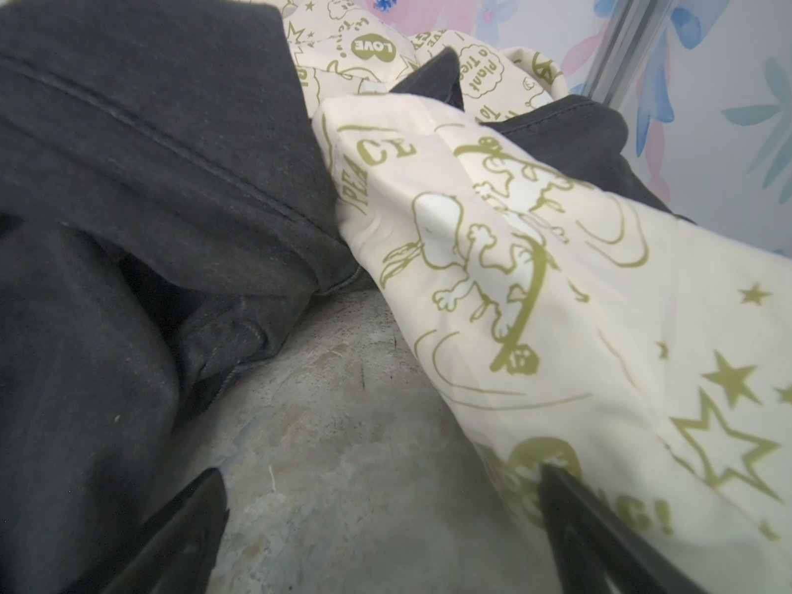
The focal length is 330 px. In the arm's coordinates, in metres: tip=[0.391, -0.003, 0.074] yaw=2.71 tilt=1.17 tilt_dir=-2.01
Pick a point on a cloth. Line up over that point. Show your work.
Cloth: at (635, 351)
Spot straight below the gripper: (380, 524)
Error right in the image ≈ 0.065 m
Error up in the image ≈ 0.021 m
Image right, in the arm's axes = (cos(yaw), sin(yaw)) = (cos(2.71), sin(2.71)) = (-0.908, 0.418)
Image up, in the arm's axes = (-sin(yaw), cos(yaw)) = (-0.418, -0.908)
Move = error right × image right + error up × image up = 0.065 × (-0.908, 0.418) + 0.021 × (-0.418, -0.908) = (-0.068, 0.008) m
Goal = tip + move = (0.391, -0.003) + (-0.068, 0.008) = (0.323, 0.005) m
Length of the move = √((-0.068)² + 0.008²) = 0.068 m
Lined up to begin with (within 0.02 m)? 0.068 ≥ 0.02, so no
